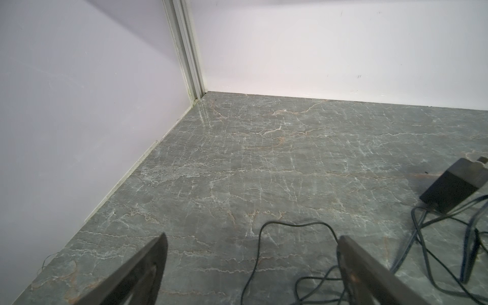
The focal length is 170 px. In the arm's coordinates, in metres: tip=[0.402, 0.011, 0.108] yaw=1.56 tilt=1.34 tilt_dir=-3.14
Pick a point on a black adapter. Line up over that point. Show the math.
Black adapter: pixel (438, 198)
Spot straight below the gripper: (251, 297)
Error right in the picture ≈ 0.213 m
Error up in the picture ≈ 0.074 m
Picture right, in the arm's axes = (cos(yaw), sin(yaw)) = (cos(1.56), sin(1.56)) = (0.011, 1.000)
Picture up, in the arm's axes = (-sin(yaw), cos(yaw)) = (-1.000, 0.011)
Move = error right · picture right + error up · picture up = 0.213 · (0.011, 1.000) + 0.074 · (-1.000, 0.011) = (-0.072, 0.214) m
New position = tip + move = (0.402, 0.011) + (-0.072, 0.214) = (0.330, 0.225) m
Length of the move = √((-0.072)² + 0.214²) = 0.226 m
Lined up before moving (within 0.02 m)? 0.226 ≥ 0.02, so no
